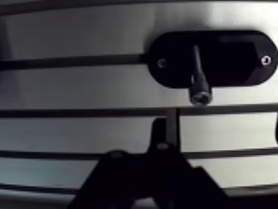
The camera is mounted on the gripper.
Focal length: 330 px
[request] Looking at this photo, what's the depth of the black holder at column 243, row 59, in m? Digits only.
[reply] 0.244
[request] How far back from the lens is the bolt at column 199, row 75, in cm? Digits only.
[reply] 22.1
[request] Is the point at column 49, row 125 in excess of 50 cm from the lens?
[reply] no
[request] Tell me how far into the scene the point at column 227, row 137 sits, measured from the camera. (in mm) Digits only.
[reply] 294
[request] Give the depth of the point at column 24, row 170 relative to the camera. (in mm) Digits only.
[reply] 340
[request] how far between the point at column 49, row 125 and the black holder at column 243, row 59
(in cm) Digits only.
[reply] 18.5
